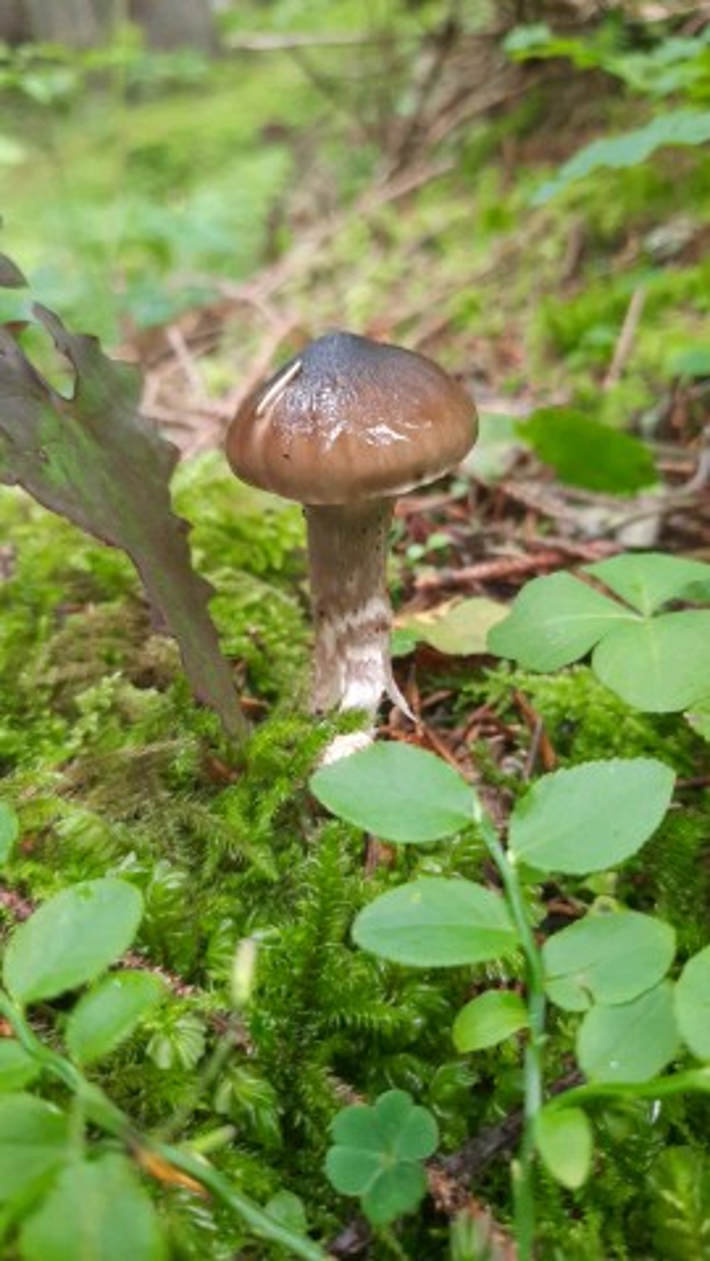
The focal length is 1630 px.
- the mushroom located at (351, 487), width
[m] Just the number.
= 0.045
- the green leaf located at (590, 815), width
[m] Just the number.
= 0.017
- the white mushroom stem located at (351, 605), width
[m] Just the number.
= 0.017
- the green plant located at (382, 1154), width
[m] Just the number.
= 0.017
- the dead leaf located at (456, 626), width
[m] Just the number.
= 0.014
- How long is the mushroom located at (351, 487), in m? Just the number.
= 0.076
